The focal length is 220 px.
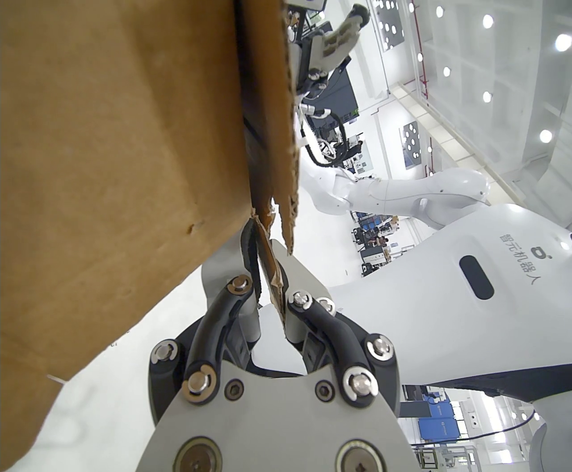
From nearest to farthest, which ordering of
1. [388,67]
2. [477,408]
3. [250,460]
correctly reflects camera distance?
[250,460] → [477,408] → [388,67]

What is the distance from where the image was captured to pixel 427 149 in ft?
20.286

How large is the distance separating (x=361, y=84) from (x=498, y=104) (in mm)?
3627

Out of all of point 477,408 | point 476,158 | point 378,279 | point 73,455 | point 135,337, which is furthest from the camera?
point 476,158

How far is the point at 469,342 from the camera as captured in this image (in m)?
0.272

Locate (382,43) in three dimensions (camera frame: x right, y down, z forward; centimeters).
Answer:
(289.2, -550.9, 554.7)

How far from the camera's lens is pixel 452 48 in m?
4.473

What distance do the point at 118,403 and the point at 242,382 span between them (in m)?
0.279

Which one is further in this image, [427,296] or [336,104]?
[336,104]

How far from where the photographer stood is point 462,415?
163.46 inches

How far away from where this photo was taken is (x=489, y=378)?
0.264 meters

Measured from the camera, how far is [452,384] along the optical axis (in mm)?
310

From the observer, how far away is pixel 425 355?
31.2cm

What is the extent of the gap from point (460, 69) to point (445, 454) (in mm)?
8610

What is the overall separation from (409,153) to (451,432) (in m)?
7.209

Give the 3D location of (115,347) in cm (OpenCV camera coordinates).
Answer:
(-19.5, 12.6, 24.4)

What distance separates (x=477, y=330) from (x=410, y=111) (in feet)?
26.333

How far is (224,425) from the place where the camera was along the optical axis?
0.052m

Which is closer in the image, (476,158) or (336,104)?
(336,104)

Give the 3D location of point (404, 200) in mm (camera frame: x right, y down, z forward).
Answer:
(298, -98, 500)

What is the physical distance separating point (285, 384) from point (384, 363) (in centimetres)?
3.3

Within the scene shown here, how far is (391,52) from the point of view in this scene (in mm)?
5688

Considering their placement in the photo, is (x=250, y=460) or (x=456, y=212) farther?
(x=456, y=212)
